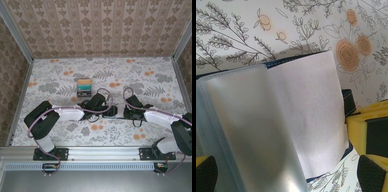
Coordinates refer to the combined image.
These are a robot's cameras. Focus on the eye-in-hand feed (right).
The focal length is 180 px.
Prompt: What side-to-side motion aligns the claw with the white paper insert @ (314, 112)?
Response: right by 2.3 cm

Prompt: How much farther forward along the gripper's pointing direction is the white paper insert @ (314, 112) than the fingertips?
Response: 5.5 cm

